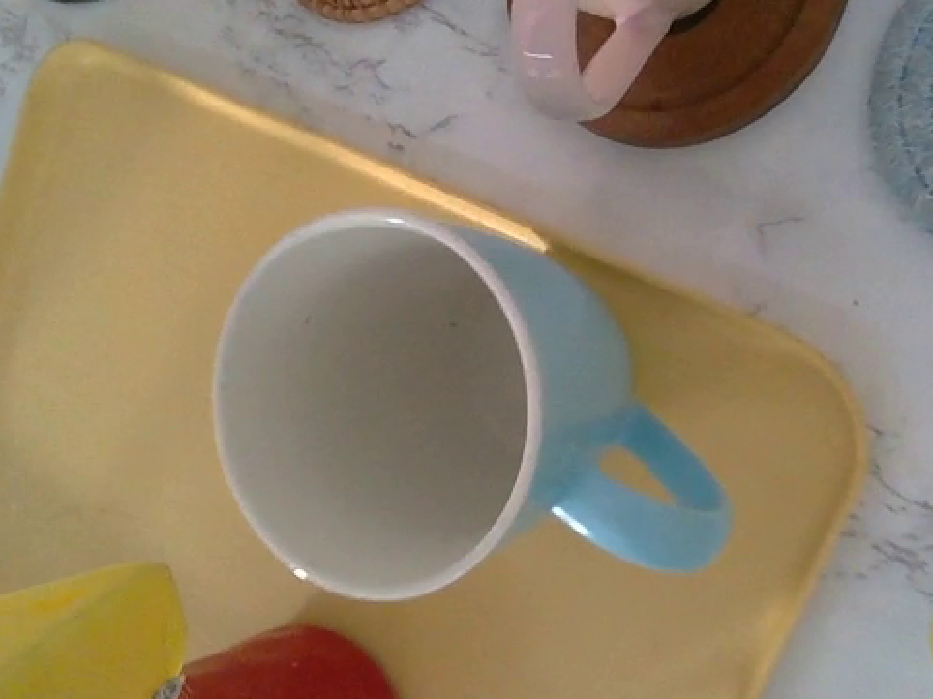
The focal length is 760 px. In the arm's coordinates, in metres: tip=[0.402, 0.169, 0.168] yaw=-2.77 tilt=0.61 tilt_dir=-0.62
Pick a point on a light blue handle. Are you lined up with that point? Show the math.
Light blue handle: at (651, 533)
Where the gripper would land if it went straight down: (667, 517)
Gap right in the image: about -0.003 m
Gap up in the image: about -0.003 m
Image right, in the arm's axes = (cos(yaw), sin(yaw)) = (cos(-2.77), sin(-2.77)) = (-0.932, -0.363)
Image up, in the arm's axes = (-sin(yaw), cos(yaw)) = (0.363, -0.932)
Move = gap right * image right + gap up * image up = -0.003 * (-0.932, -0.363) + (-0.003) * (0.363, -0.932) = (0.002, 0.004) m
New position = tip + move = (0.402, 0.169) + (0.002, 0.004) = (0.404, 0.173) m
Distance to move = sqrt(0.002^2 + 0.004^2) = 0.004 m
Lined up (within 0.02 m)? 0.004 < 0.02, so yes
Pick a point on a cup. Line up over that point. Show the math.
Cup: at (422, 384)
Where the gripper would land if it went straight down: (667, 517)
Gap right in the image: about -0.090 m
Gap up in the image: about 0.024 m
Image right, in the arm's axes = (cos(yaw), sin(yaw)) = (cos(-2.77), sin(-2.77)) = (-0.932, -0.363)
Image up, in the arm's axes = (-sin(yaw), cos(yaw)) = (0.363, -0.932)
Move = gap right * image right + gap up * image up = -0.090 * (-0.932, -0.363) + 0.024 * (0.363, -0.932) = (0.093, 0.010) m
New position = tip + move = (0.402, 0.169) + (0.093, 0.010) = (0.495, 0.179) m
Distance to move = sqrt(0.093^2 + 0.010^2) = 0.094 m
Lined up before the move (within 0.02 m)? 0.094 >= 0.02, so no
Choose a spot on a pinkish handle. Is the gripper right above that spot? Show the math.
Pinkish handle: at (564, 91)
Where the gripper would land if it went straight down: (667, 517)
Gap right in the image: about -0.022 m
Gap up in the image: about 0.088 m
Image right, in the arm's axes = (cos(yaw), sin(yaw)) = (cos(-2.77), sin(-2.77)) = (-0.932, -0.363)
Image up, in the arm's axes = (-sin(yaw), cos(yaw)) = (0.363, -0.932)
Move = gap right * image right + gap up * image up = -0.022 * (-0.932, -0.363) + 0.088 * (0.363, -0.932) = (0.052, -0.074) m
New position = tip + move = (0.402, 0.169) + (0.052, -0.074) = (0.454, 0.095) m
Distance to move = sqrt(0.052^2 + (-0.074)^2) = 0.090 m
Lined up (within 0.02 m)? 0.090 >= 0.02, so no
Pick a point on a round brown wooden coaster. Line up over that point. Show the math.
Round brown wooden coaster: at (732, 59)
Where the gripper would land if it went straight down: (667, 517)
Gap right in the image: about 0.003 m
Gap up in the image: about 0.122 m
Image right, in the arm's axes = (cos(yaw), sin(yaw)) = (cos(-2.77), sin(-2.77)) = (-0.932, -0.363)
Image up, in the arm's axes = (-sin(yaw), cos(yaw)) = (0.363, -0.932)
Move = gap right * image right + gap up * image up = 0.003 * (-0.932, -0.363) + 0.122 * (0.363, -0.932) = (0.041, -0.115) m
New position = tip + move = (0.402, 0.169) + (0.041, -0.115) = (0.443, 0.054) m
Distance to move = sqrt(0.041^2 + (-0.115)^2) = 0.122 m
Lined up before the move (within 0.02 m)? 0.122 >= 0.02, so no
